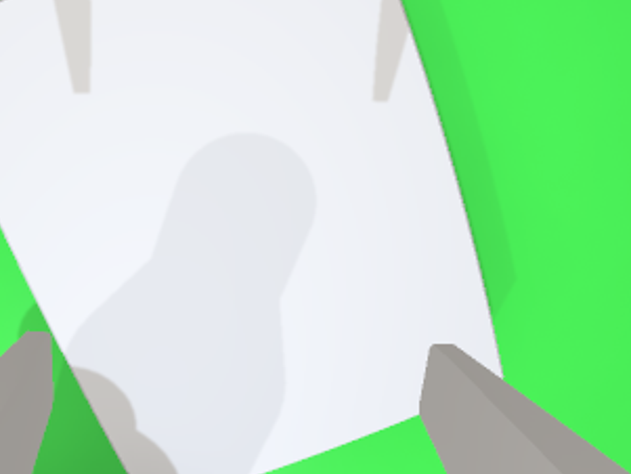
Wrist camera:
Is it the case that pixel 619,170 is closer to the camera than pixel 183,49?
No
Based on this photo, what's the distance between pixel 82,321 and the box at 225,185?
Roughly 49 mm in a straight line.
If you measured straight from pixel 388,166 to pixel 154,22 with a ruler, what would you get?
approx 65 mm
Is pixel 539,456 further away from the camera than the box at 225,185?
No
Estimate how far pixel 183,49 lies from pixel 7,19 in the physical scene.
I get 41 mm.
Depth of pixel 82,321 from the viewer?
About 162 mm from the camera.
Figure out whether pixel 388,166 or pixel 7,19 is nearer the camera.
Pixel 7,19, I think.
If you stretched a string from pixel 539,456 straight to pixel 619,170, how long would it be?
It's about 154 mm.
